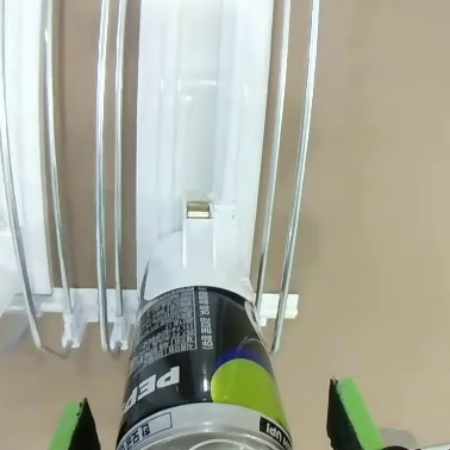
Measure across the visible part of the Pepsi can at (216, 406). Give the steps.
Actual span ~ 5.1 cm
Edges: (122, 413), (281, 402)
Apparent span = sqrt((281 - 122)**2 + (413 - 402)**2) = 159 px
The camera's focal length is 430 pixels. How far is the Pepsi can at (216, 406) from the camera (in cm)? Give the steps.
Depth = focal length * actual span / apparent span = 430 * 5.1 / 159 = 13.8 cm
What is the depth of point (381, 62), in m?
0.199
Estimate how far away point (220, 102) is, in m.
0.204
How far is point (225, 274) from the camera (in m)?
0.183
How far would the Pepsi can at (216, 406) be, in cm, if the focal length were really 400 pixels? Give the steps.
Depth = focal length * actual span / apparent span = 400 * 5.1 / 159 = 12.8 cm
